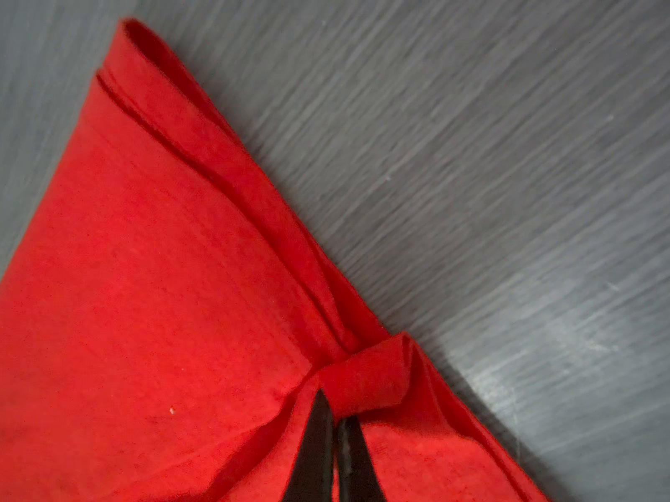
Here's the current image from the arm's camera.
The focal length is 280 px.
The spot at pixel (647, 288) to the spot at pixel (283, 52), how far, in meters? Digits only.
0.115
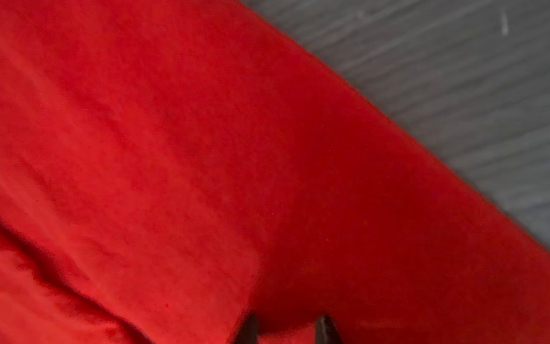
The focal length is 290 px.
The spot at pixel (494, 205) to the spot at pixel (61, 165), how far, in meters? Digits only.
0.126
